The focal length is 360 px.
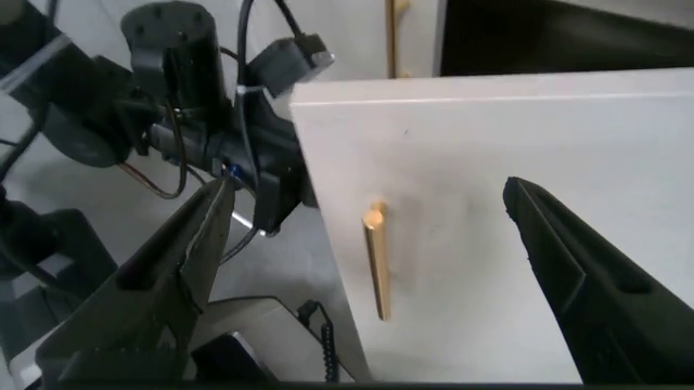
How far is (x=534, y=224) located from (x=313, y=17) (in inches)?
19.16

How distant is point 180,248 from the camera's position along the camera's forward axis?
0.306ft

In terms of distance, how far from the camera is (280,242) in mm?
994

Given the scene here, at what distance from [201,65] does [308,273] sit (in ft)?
2.42

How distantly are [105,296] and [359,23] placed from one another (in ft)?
1.47

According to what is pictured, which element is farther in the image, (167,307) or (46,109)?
(46,109)

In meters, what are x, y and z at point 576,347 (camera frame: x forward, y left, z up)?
(0.088, -0.058, -0.038)

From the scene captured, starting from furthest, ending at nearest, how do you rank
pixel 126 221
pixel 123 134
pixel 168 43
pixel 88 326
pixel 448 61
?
pixel 126 221 → pixel 448 61 → pixel 123 134 → pixel 168 43 → pixel 88 326

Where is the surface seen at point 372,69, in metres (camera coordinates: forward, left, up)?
(0.495, -0.039, 0.173)

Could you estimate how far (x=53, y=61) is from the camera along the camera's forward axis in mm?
277

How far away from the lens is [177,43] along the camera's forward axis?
238mm

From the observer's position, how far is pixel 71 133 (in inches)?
12.00

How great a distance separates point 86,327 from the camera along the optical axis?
0.07 meters

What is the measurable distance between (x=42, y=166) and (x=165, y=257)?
677 mm

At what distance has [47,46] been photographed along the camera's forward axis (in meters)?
0.27

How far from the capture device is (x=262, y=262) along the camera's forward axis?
3.171 ft

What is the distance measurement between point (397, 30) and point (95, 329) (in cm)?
41.7

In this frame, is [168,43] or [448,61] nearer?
[168,43]

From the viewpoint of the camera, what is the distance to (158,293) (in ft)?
0.26

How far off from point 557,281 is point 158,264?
0.10 m

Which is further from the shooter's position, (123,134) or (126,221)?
(126,221)

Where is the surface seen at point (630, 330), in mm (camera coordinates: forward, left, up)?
(72, -59, -28)

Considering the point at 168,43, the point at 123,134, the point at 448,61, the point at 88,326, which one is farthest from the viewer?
the point at 448,61
